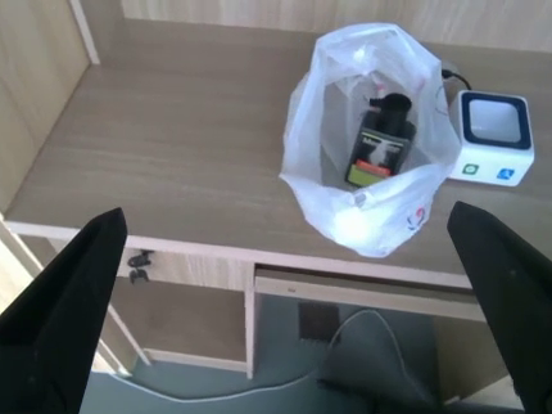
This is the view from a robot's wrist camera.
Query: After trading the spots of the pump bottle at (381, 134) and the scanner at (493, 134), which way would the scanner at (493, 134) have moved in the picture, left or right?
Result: left
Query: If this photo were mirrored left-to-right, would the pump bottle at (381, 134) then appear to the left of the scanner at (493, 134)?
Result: no
